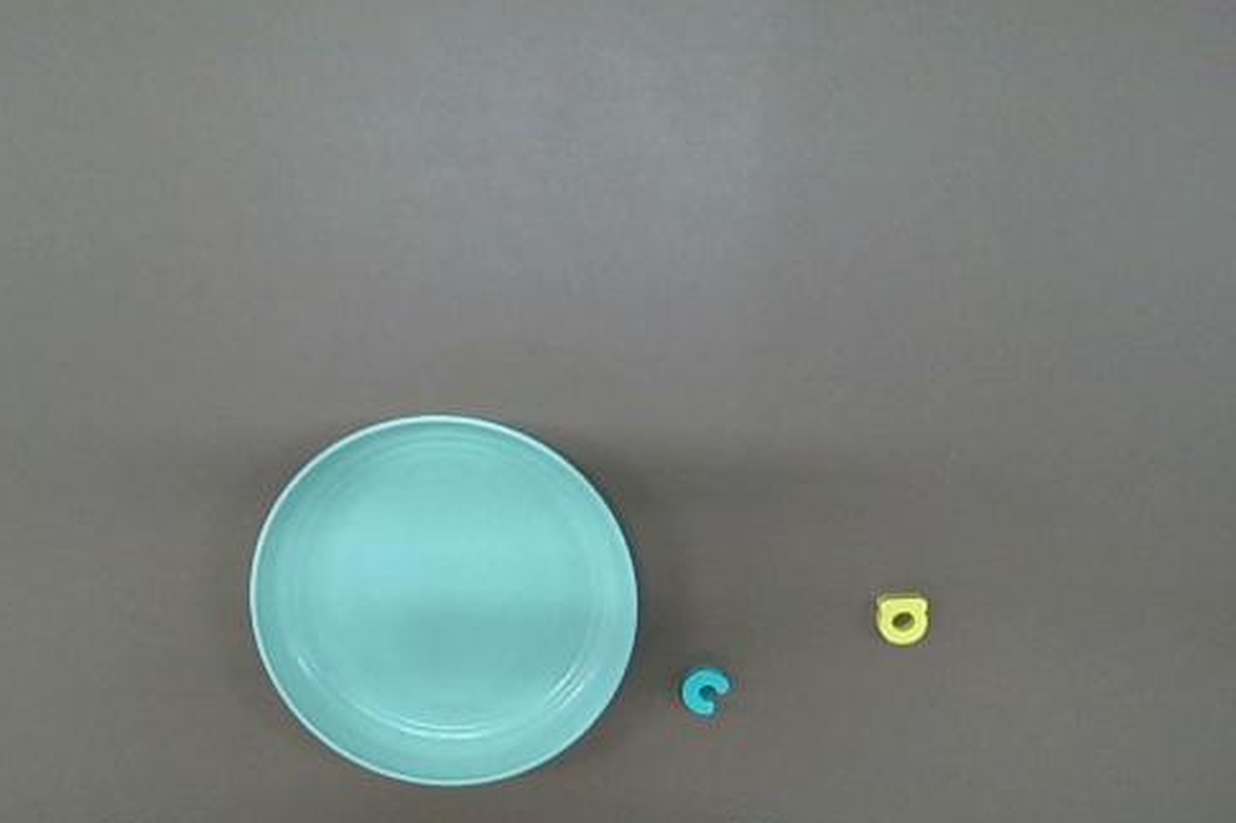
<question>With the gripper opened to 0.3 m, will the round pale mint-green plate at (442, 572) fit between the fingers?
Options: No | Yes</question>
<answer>Yes</answer>
